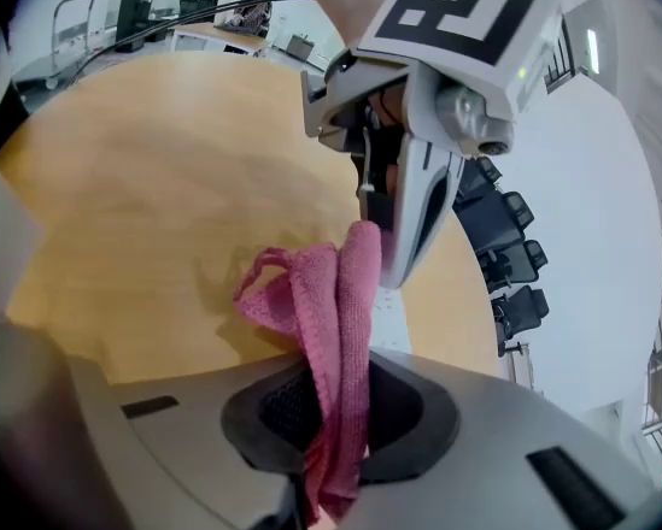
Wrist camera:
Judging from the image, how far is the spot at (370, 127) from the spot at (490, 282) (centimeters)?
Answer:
219.8 cm
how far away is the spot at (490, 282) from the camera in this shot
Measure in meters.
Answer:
1.529 m
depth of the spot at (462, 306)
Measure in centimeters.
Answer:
31.6 cm
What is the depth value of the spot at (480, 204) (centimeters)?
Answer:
131.3 cm
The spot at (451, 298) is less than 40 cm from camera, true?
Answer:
yes
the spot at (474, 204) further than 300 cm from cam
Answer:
no
